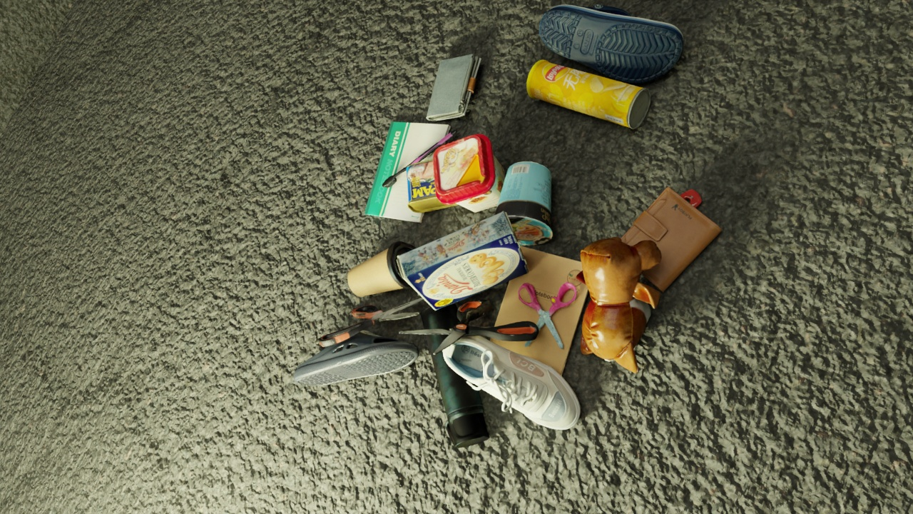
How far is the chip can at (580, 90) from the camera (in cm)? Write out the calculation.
Edges: (527, 75), (648, 110)
Physical span across the line of sight ≈ 22.1 cm
Span in the image = √((648 - 527)² + (110 - 75)²) = 126 px
Focal length ≈ 650 px
Depth = focal length × physical span / span in the image = 650 × 22.1 / 126 = 114.0 cm
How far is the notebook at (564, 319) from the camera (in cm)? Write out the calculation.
Edges: (557, 255), (525, 355)
Physical span across the line of sight ≈ 17.8 cm
Span in the image = √((557 - 525)² + (355 - 255)²) = 105 px
Depth = focal length × physical span / span in the image = 650 × 17.8 / 105 = 110.2 cm
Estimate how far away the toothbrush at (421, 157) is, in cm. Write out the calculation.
Edges: (383, 186), (453, 131)
Physical span across the line of sight ≈ 17.7 cm
Span in the image = √((453 - 383)² + (186 - 131)²) = 89 px
Depth = focal length × physical span / span in the image = 650 × 17.7 / 89 = 129.3 cm
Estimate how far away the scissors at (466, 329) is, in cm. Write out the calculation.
Edges: (399, 332), (538, 328)
Physical span across the line of sight ≈ 22.5 cm
Span in the image = √((538 - 399)² + (332 - 328)²) = 139 px
Depth = focal length × physical span / span in the image = 650 × 22.5 / 139 = 105.2 cm
